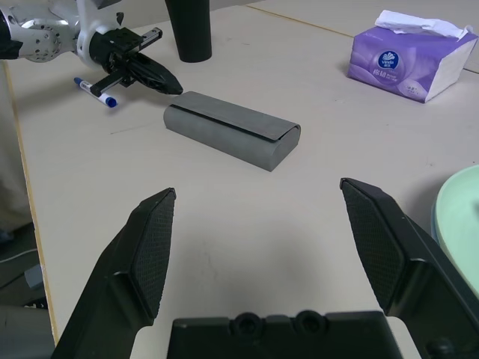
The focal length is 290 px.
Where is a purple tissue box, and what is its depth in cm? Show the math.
Pixel: (412, 57)
Edges: (356, 36), (461, 70)
Apparent size = sqrt((461 - 356)**2 + (70 - 36)**2) = 110 px
Physical size ~ 14.5 cm
Depth = focal length * physical size / apparent size = 290 * 14.5 / 110 = 38.2 cm
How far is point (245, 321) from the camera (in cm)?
6.1
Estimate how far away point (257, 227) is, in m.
0.246
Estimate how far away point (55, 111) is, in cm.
43.0
